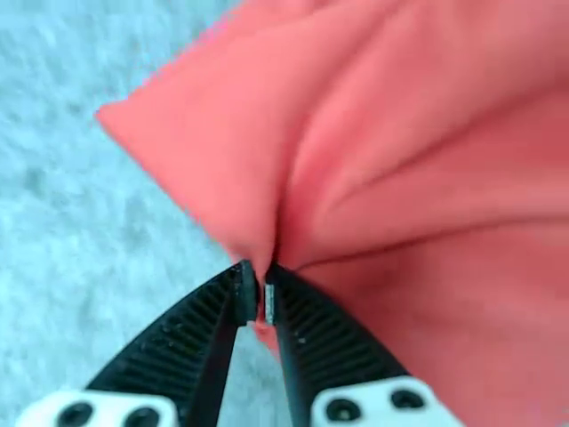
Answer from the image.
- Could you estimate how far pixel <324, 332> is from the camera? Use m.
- 0.096 m
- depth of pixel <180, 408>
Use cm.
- 7.6 cm
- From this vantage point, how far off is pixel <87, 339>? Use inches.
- 5.2 in
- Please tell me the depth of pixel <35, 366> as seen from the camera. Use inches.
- 5.4 in
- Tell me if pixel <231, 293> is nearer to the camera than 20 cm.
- yes
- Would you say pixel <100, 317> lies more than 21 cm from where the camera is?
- no
